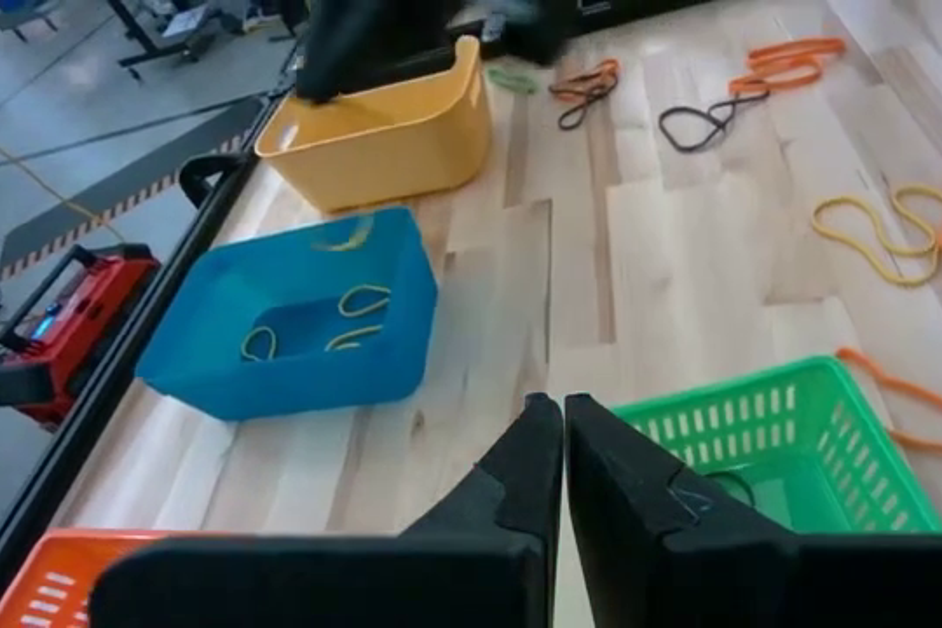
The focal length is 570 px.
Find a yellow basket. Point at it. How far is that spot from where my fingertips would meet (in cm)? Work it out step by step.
Where the fingertips would meet: at (563, 418), depth: about 11.0 cm
Yellow basket: at (388, 145), depth: about 46.6 cm
Forward = object depth - fingertip depth = 46.6 - 11.0 = 35.6 cm
Right of the fingertips: about -11.2 cm
Down from the fingertips: about -16.2 cm
Straight-line distance = sqrt(forward^2 + right^2 + down^2) = sqrt(35.6^2 + (-11.2)^2 + (-16.2)^2) = 40.7 cm
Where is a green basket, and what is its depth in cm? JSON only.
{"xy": [778, 426], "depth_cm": 26.5}
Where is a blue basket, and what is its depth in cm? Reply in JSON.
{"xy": [271, 281], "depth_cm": 45.4}
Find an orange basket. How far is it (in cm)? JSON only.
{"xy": [74, 555], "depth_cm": 31.1}
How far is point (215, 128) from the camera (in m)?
2.971
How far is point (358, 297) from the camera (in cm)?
44.8
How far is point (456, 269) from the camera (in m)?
0.440
